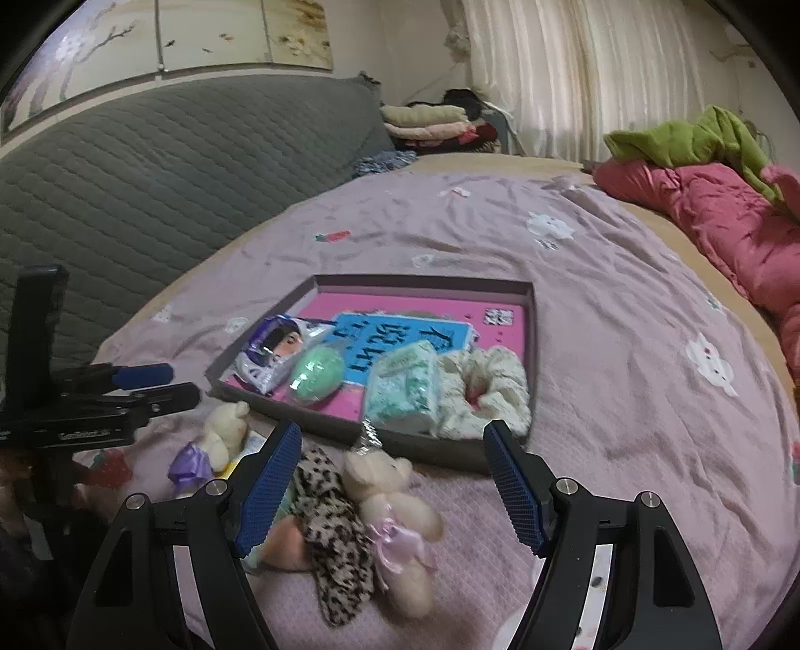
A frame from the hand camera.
**Question:** If a sonar at the camera pinged, whose echo would come back last, the pink bow or the green sponge?
A: the pink bow B: the green sponge
**Answer:** B

**Question:** If a loop walks image rows from top to bottom, which of the pink bow or the green sponge does it hit last?
A: the green sponge B: the pink bow
**Answer:** B

**Question:** If a lamp at the camera lit two equally pale objects, which would get less light, the pink bow or the green sponge?
A: the pink bow B: the green sponge
**Answer:** B

